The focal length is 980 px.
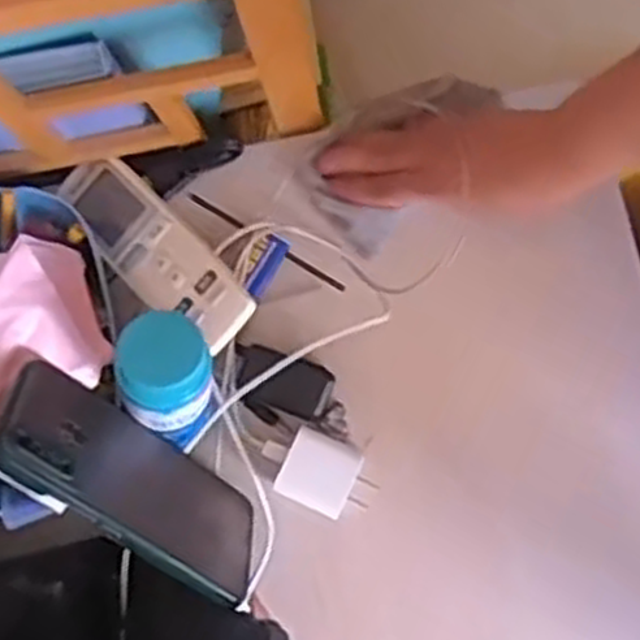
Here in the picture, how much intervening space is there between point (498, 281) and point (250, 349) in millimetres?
159

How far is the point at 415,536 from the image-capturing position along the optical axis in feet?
1.962

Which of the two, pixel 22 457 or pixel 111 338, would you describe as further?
pixel 111 338

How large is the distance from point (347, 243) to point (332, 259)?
14mm

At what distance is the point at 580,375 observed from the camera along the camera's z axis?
0.602m

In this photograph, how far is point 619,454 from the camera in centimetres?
59.6

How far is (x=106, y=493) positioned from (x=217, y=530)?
0.255ft

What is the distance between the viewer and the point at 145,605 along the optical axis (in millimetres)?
595

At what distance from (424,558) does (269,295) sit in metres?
0.185

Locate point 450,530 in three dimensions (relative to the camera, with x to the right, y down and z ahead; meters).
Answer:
(0.078, 0.125, 0.598)

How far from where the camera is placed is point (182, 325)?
0.543 meters

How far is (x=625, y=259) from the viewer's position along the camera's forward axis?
60.0 centimetres

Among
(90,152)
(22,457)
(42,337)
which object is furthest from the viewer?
(90,152)

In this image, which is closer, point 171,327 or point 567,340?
point 171,327

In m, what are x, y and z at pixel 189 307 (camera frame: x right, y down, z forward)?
(-0.078, -0.008, 0.595)

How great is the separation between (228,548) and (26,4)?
1.015 feet

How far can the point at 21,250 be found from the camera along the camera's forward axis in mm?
559

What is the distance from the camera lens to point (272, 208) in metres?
0.636

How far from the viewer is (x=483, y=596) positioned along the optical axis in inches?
23.26

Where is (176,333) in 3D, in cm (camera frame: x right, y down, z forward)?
(-7.7, 0.7, 54.2)

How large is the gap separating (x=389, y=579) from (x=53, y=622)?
18.8 centimetres

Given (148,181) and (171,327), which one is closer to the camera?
(171,327)

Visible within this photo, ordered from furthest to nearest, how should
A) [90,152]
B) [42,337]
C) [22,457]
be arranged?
[90,152]
[42,337]
[22,457]
